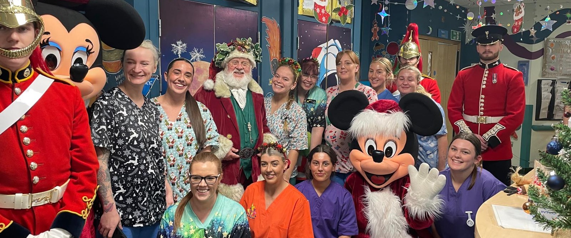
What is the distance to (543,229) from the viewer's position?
1496 millimetres

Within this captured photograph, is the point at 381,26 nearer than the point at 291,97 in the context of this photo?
No

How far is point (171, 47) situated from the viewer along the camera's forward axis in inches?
132

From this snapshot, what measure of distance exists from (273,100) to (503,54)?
240 inches

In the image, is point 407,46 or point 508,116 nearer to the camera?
point 508,116

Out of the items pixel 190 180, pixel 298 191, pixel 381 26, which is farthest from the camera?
pixel 381 26

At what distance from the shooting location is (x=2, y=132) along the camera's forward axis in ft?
5.11

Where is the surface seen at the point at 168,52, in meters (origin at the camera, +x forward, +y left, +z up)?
(3.32, 0.91, 0.51)

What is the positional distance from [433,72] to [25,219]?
788 centimetres

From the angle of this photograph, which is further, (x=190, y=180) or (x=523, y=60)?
(x=523, y=60)

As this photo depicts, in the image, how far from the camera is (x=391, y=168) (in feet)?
8.54

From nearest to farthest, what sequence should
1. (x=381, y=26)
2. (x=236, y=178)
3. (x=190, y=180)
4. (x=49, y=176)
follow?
(x=49, y=176)
(x=190, y=180)
(x=236, y=178)
(x=381, y=26)

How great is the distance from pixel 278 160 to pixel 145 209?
77 cm

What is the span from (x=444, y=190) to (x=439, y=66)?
20.6 ft

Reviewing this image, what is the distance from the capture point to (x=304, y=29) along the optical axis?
4.97m

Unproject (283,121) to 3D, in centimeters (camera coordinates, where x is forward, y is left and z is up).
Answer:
(321, 2, -2)

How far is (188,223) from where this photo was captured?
6.70 feet

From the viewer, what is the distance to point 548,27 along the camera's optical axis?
662 cm

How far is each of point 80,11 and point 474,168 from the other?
2.43 meters

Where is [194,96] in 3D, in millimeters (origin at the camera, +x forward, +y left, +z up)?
(3146, 669, 163)

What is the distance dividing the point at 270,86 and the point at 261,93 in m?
1.29

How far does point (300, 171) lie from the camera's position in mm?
3432

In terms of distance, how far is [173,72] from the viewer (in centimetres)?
257
